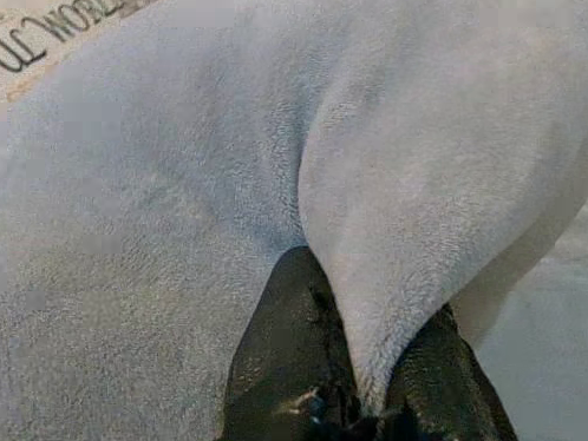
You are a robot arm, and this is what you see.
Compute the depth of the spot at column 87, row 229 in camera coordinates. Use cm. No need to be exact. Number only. 10
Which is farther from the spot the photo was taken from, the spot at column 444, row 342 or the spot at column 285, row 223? spot at column 285, row 223
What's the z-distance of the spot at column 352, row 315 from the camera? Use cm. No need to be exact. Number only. 7
